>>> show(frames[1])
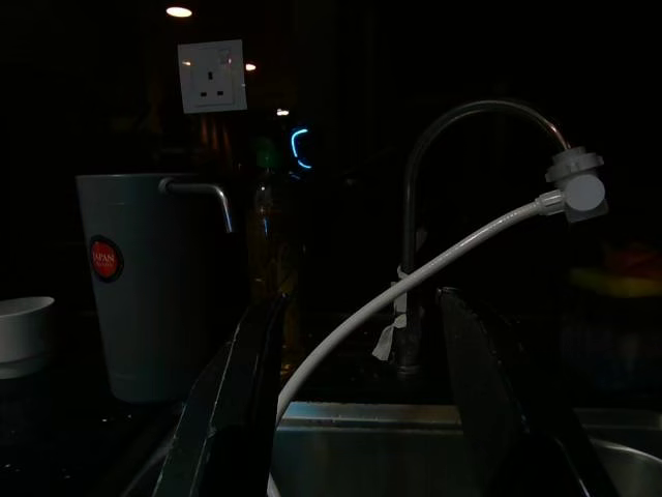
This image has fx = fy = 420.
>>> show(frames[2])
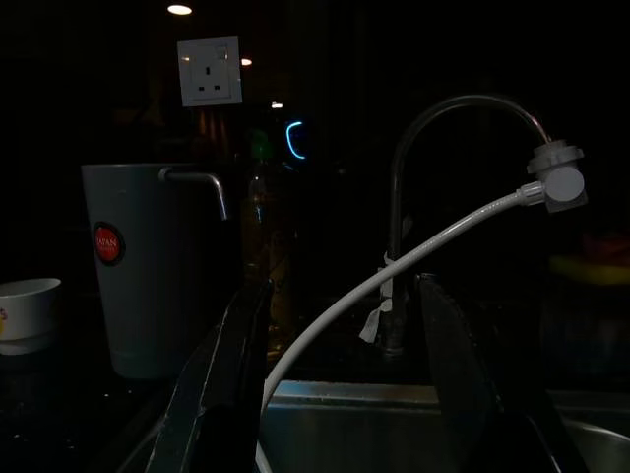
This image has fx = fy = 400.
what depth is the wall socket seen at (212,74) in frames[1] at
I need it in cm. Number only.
51.8

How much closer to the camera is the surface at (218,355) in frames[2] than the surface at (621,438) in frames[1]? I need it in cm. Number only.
34.1

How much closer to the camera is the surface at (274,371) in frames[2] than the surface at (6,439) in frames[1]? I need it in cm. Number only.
5.5

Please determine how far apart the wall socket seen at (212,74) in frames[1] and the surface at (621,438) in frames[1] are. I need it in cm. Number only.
59.6

